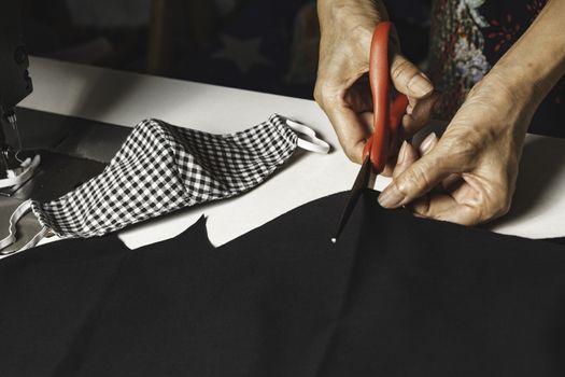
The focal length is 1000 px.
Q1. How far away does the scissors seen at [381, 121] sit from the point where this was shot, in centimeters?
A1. 76.4 centimeters

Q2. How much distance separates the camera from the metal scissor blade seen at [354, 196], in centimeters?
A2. 73.1 centimeters

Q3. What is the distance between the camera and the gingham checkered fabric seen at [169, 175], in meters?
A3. 0.758 meters

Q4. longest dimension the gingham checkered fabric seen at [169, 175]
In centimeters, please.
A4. 20.8 centimeters

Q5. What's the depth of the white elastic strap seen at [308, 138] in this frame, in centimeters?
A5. 84.1 centimeters

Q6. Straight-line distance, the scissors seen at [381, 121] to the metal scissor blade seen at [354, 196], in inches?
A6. 2.7 inches

